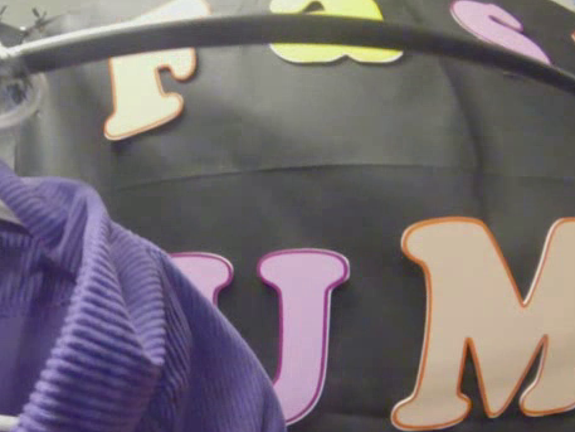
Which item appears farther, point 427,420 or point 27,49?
point 427,420

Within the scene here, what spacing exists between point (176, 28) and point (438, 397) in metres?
0.531

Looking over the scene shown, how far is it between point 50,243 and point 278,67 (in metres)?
0.630

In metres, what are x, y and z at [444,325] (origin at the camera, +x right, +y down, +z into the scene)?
(0.219, 0.138, 0.485)

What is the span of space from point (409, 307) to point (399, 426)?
6.83 inches

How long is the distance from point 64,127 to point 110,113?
0.117 metres

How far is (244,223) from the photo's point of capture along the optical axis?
585 millimetres

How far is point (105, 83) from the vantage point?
0.745 meters

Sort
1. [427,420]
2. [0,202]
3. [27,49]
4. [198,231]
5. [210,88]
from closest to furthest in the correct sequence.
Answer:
[0,202], [27,49], [427,420], [198,231], [210,88]

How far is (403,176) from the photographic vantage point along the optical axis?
1.839 feet

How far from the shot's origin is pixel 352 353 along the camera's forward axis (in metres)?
0.506

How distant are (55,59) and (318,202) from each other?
17.72 inches

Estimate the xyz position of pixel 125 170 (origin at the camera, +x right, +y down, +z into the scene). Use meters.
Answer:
(-0.275, -0.096, 0.660)

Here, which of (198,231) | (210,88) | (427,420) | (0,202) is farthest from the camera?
(210,88)

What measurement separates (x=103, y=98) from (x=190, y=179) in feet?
1.012

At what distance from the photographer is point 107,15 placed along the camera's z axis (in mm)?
840

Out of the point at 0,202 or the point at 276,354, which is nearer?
the point at 0,202

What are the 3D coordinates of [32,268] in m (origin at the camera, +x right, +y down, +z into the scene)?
(-0.089, 0.019, 0.119)

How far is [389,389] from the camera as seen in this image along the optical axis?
48.3cm

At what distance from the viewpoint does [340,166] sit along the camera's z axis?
58.2 cm

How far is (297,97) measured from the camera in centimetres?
63.9

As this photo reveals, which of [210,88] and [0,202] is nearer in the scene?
[0,202]

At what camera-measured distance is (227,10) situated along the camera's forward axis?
74.1cm
